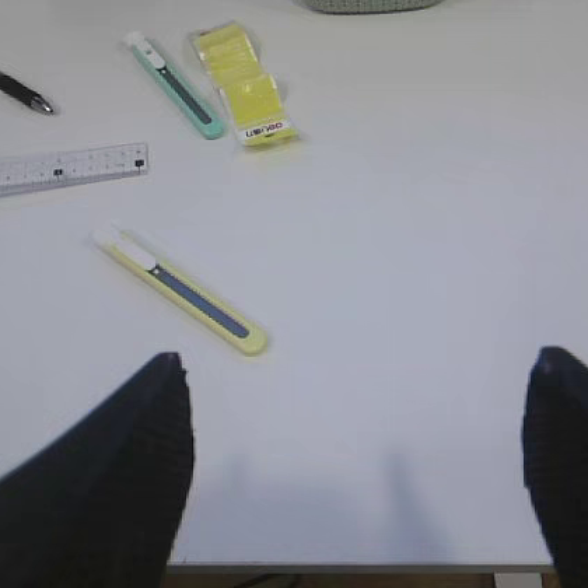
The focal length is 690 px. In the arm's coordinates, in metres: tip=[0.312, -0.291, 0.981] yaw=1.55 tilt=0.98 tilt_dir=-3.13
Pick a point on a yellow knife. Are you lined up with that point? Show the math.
Yellow knife: pixel (182, 293)
Going straight down, the gripper lands at: (372, 537)
Gap right in the picture ≈ -0.101 m
Gap up in the picture ≈ 0.127 m
Picture right, in the arm's axes = (cos(yaw), sin(yaw)) = (cos(1.55), sin(1.55)) = (0.021, 1.000)
Picture up, in the arm's axes = (-sin(yaw), cos(yaw)) = (-1.000, 0.021)
Move = gap right × picture right + gap up × picture up = -0.101 × (0.021, 1.000) + 0.127 × (-1.000, 0.021) = (-0.129, -0.098) m
New position = tip + move = (0.312, -0.291) + (-0.129, -0.098) = (0.183, -0.389) m
Length of the move = √((-0.129)² + (-0.098)²) = 0.162 m
Lined up (within 0.02 m)? 0.162 ≥ 0.02, so no
